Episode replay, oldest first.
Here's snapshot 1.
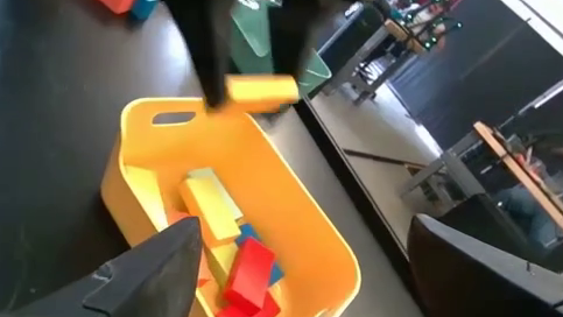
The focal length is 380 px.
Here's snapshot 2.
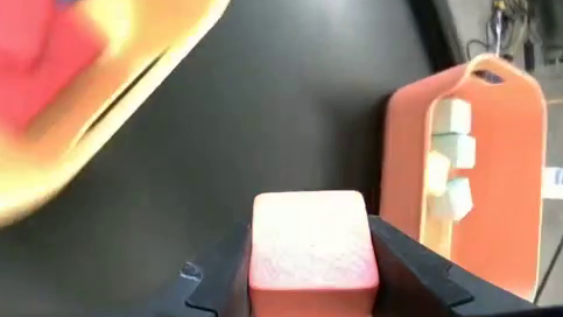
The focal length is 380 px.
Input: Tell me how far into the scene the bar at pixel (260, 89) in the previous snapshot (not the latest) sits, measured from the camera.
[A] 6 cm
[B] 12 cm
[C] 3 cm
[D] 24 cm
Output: [D] 24 cm
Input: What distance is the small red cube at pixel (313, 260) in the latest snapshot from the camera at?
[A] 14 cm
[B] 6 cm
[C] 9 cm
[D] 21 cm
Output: [C] 9 cm
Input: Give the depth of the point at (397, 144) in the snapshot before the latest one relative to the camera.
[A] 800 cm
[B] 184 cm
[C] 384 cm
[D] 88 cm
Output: [C] 384 cm
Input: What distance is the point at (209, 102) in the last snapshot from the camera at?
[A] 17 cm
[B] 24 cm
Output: [B] 24 cm
